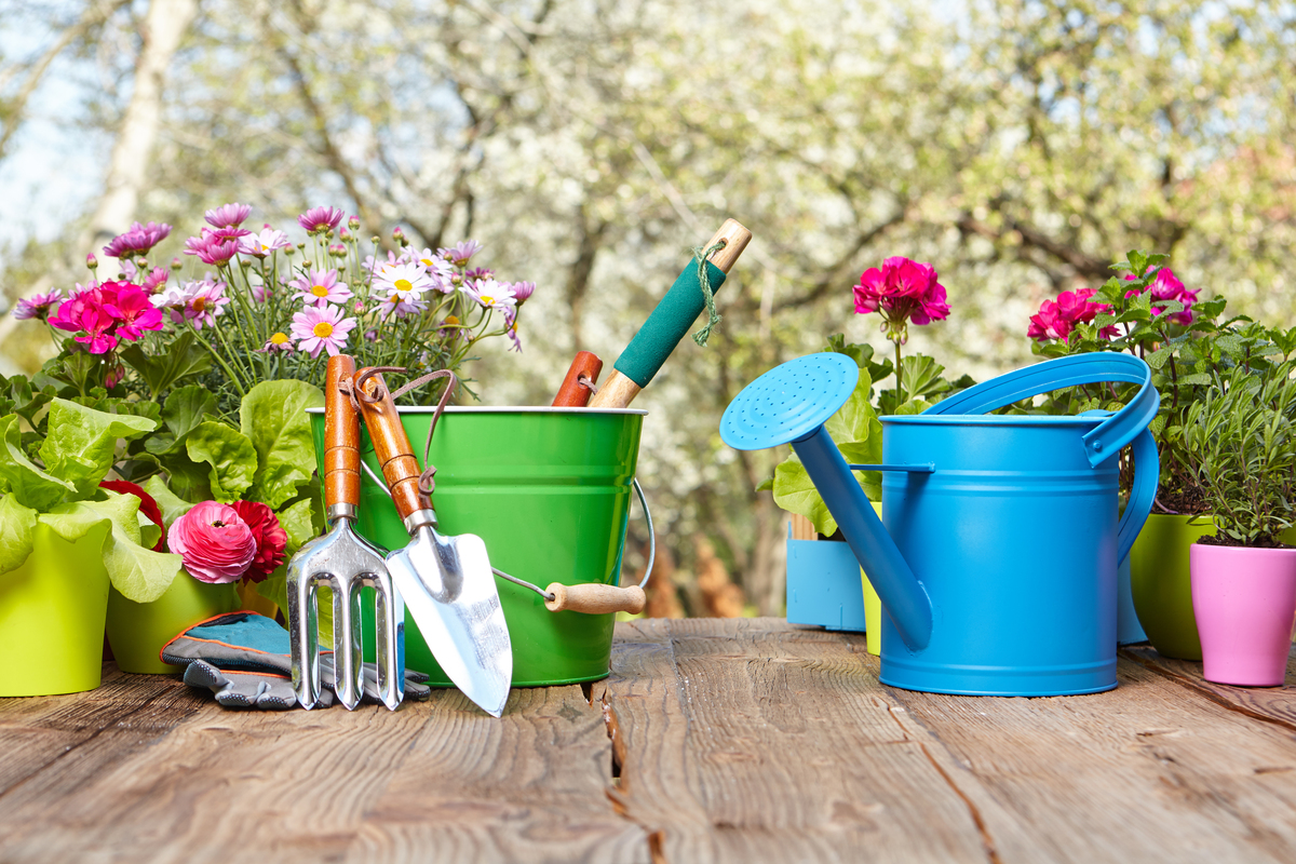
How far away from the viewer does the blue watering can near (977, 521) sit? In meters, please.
1.3 metres.
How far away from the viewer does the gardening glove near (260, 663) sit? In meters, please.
1.3 metres.
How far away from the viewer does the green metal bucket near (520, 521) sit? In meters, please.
1.3 metres.
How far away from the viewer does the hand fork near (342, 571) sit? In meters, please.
1.2 metres.
